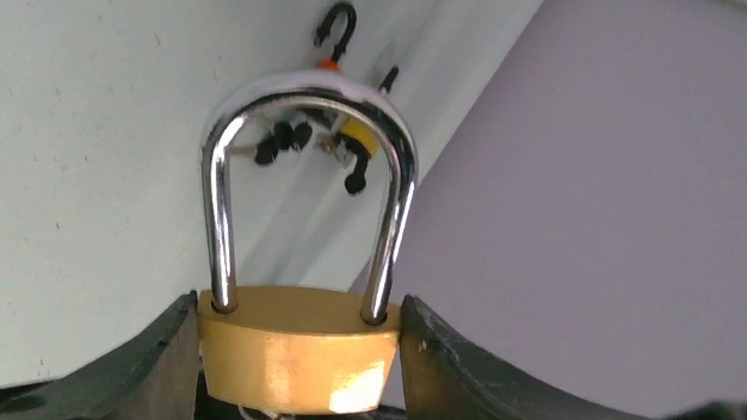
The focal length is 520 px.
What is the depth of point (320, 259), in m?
0.635
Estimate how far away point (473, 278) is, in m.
0.776
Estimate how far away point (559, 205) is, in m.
0.740
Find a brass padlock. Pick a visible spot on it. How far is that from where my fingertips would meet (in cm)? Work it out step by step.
Where the fingertips would meet: pixel (306, 311), depth ≈ 14.9 cm
Brass padlock: pixel (298, 349), depth ≈ 13.1 cm
Ahead = object depth - fingertip depth = 13.1 - 14.9 = -1.8 cm
Right of the fingertips ≈ -0.2 cm
Down from the fingertips ≈ 0.7 cm
Total distance = sqrt(ahead^2 + right^2 + down^2) = sqrt((-1.8)^2 + (-0.2)^2 + 0.7^2) = 1.9 cm
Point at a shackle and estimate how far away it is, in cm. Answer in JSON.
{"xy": [309, 88], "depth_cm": 10.7}
